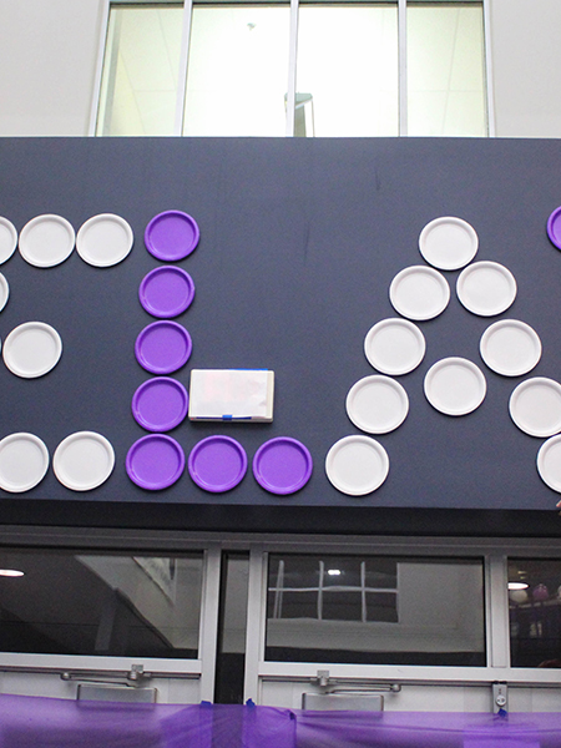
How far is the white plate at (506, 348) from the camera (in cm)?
318.2
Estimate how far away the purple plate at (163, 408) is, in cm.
319.9
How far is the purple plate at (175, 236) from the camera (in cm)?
337.5
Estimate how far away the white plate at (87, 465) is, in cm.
315.6
